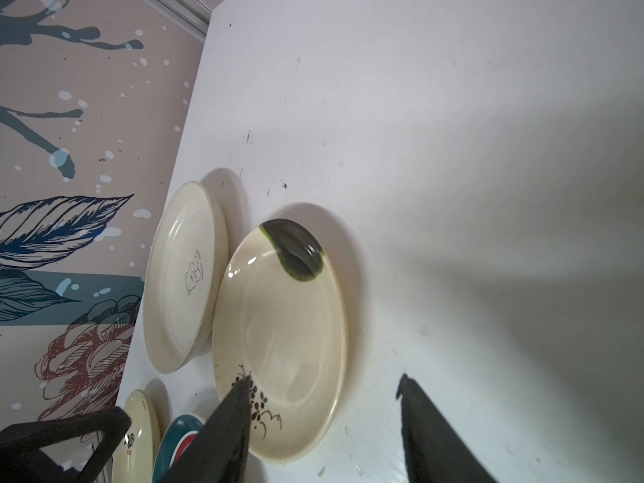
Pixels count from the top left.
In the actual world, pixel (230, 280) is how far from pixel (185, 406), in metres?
around 0.159 metres
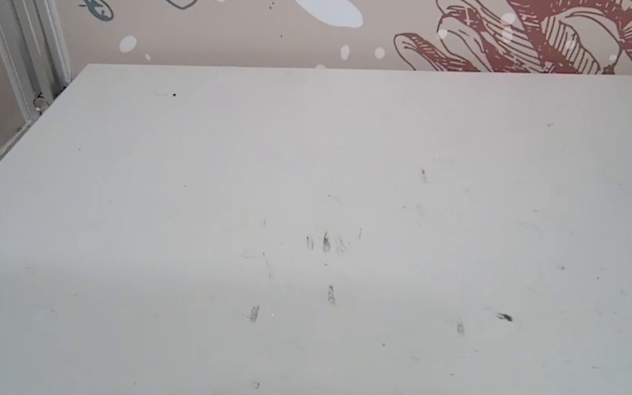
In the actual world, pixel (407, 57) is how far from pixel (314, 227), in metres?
around 0.233 metres
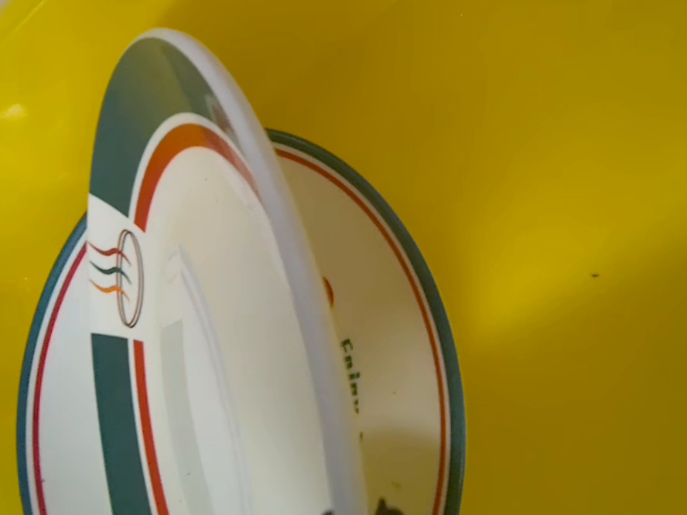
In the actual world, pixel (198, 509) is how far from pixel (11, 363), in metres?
around 0.134 metres
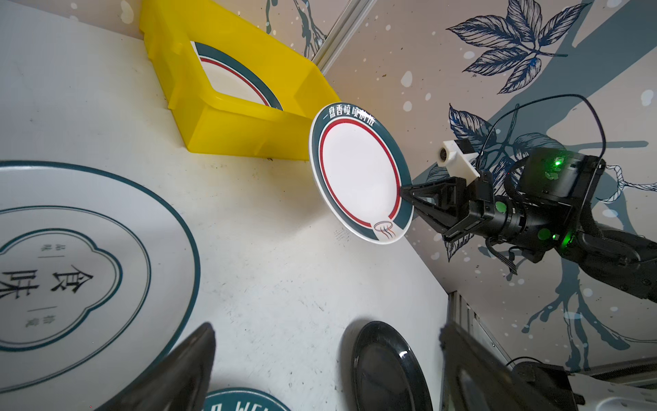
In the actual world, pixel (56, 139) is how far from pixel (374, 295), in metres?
around 0.434 metres
